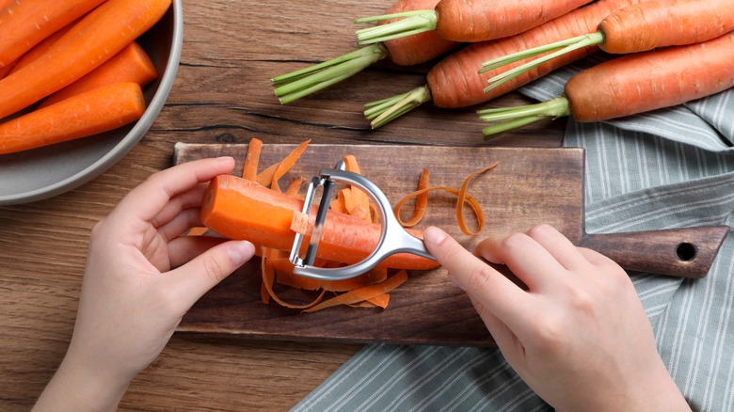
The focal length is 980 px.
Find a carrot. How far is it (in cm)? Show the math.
Pixel: (277, 216)
Edges: (205, 199), (437, 263)
Apparent size = √((437 - 205)² + (263 - 199)²) = 241 px
True size ≈ 15.6 cm
Depth = focal length · true size / apparent size = 980 · 15.6 / 241 = 63.4 cm
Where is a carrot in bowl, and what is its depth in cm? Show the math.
Pixel: (111, 73)
Edges: (38, 105), (150, 58)
Apparent size = √((150 - 38)² + (105 - 58)²) = 121 px
True size ≈ 8.4 cm
Depth = focal length · true size / apparent size = 980 · 8.4 / 121 = 68.0 cm
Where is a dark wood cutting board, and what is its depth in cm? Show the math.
Pixel: (434, 293)
Edges: (185, 316), (727, 229)
Apparent size = √((727 - 185)² + (316 - 229)²) = 549 px
True size ≈ 38.2 cm
Depth = focal length · true size / apparent size = 980 · 38.2 / 549 = 68.2 cm
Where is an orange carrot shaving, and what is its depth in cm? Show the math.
Pixel: (363, 293)
Edges: (304, 311), (406, 277)
Apparent size = √((406 - 304)² + (311 - 277)²) = 108 px
True size ≈ 7.4 cm
Depth = focal length · true size / apparent size = 980 · 7.4 / 108 = 67.1 cm
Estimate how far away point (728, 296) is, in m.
0.694
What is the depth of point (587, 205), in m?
0.702
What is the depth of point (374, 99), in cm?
72.2
